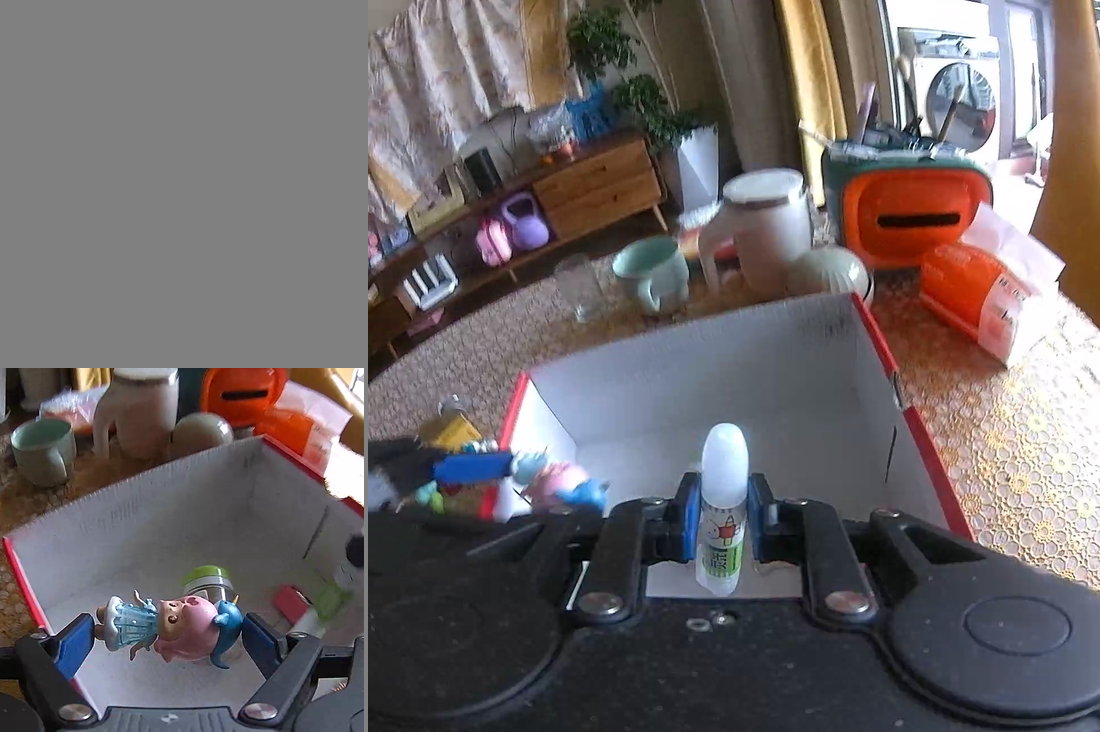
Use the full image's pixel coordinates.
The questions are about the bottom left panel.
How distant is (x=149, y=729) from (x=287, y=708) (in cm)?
3.1

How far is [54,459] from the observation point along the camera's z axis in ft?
1.126

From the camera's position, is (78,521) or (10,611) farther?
(10,611)

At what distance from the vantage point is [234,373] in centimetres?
42.5

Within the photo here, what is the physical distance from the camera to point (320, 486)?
0.280m

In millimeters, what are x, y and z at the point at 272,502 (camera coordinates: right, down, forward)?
(104, -53, 349)

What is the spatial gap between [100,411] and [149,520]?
0.593ft

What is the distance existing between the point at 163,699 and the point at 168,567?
0.136m

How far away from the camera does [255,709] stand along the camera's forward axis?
6.2cm

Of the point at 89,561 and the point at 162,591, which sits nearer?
the point at 89,561

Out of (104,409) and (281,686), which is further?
(104,409)

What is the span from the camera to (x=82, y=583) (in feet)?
0.962

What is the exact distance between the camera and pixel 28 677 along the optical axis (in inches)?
2.85

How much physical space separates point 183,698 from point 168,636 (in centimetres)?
12.9

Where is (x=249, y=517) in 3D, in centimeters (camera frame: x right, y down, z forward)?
(8.2, -3.9, 37.6)

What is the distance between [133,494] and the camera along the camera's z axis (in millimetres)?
263

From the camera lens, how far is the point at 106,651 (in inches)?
10.42
